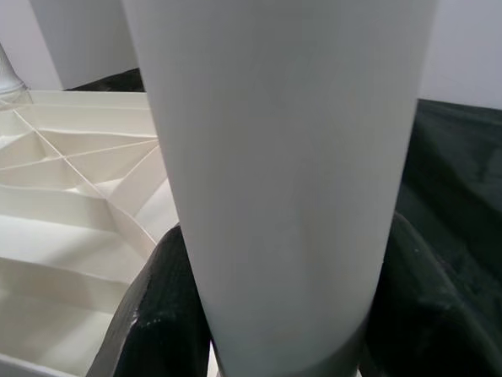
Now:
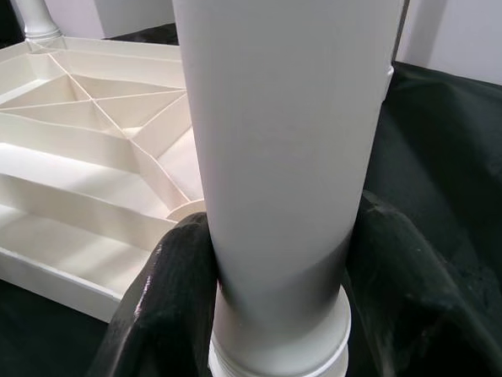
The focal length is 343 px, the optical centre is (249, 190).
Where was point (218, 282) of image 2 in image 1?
on the gripper
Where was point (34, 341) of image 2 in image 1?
out of view
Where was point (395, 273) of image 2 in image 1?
on the gripper
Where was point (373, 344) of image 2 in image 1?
on the gripper
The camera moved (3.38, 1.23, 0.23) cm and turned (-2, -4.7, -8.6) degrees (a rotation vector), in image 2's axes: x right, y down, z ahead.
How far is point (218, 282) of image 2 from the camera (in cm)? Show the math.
Match in image 1: it moves with the camera, so can't triangulate
Depth by eye ≈ 8.3 cm
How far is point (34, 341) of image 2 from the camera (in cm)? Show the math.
Match in image 1: out of view, so can't triangulate
Depth by eye ≈ 14.6 cm
